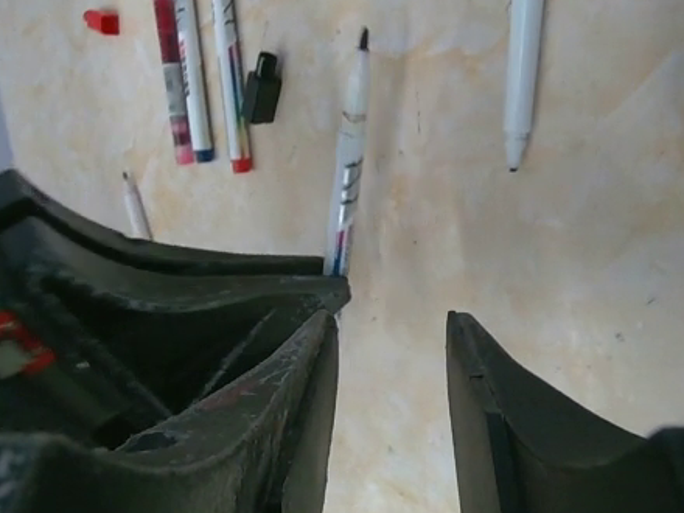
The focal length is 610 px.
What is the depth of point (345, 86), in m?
0.258
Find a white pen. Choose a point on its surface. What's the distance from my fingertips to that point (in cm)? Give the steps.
Where the fingertips would meet: pixel (394, 322), depth: about 14.9 cm
White pen: pixel (353, 118), depth: about 24.9 cm
Ahead = object depth - fingertip depth = 24.9 - 14.9 = 10.0 cm
Right of the fingertips: about -1.9 cm
Down from the fingertips: about -6.9 cm
Total distance = sqrt(ahead^2 + right^2 + down^2) = sqrt(10.0^2 + (-1.9)^2 + (-6.9)^2) = 12.3 cm
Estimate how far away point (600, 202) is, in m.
0.188
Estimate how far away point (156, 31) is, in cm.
36.9
